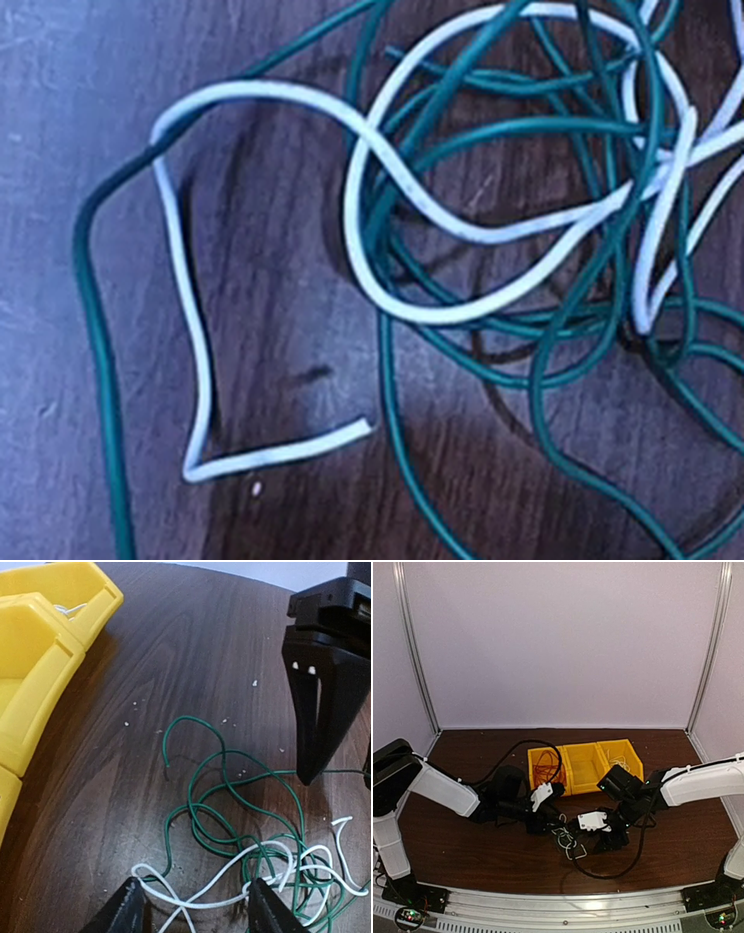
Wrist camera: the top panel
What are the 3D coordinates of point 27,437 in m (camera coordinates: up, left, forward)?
(-0.027, 0.055, 0.123)

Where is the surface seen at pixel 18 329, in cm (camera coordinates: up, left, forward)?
(-0.9, 5.7, 12.3)

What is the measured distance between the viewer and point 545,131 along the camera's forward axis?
125 millimetres

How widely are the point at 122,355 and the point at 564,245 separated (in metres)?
0.072

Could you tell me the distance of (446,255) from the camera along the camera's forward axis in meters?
0.131

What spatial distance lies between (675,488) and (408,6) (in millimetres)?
95

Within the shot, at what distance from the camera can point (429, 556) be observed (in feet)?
0.428

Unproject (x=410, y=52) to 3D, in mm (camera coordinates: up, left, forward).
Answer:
(37, -7, 130)

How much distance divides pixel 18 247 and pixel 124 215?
0.061 feet

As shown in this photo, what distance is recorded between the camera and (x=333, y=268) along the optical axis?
0.129 metres

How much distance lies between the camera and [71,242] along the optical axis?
124mm

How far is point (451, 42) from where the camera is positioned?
0.428 feet

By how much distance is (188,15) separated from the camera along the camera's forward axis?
4.98 inches

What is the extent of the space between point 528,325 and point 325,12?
6.1cm

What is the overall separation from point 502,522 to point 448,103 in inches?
2.74

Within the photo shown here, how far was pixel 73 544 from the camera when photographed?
12.4 cm

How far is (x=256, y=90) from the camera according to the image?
124mm

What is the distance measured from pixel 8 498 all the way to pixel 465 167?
0.304 ft
